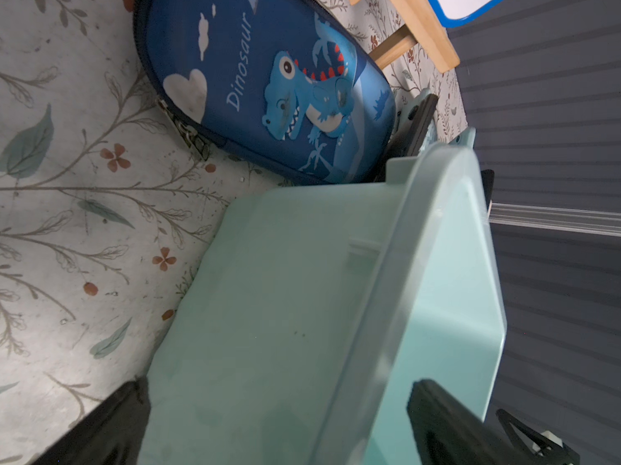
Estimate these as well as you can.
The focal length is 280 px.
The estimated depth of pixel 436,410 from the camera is 0.086m.
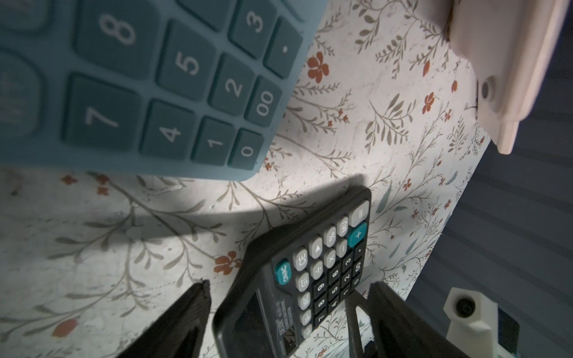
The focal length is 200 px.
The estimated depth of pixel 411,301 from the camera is 0.453m.
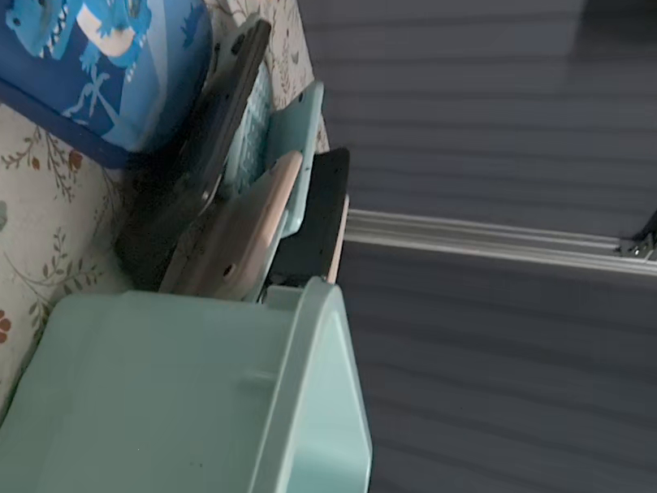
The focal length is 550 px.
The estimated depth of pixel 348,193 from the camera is 0.994m.
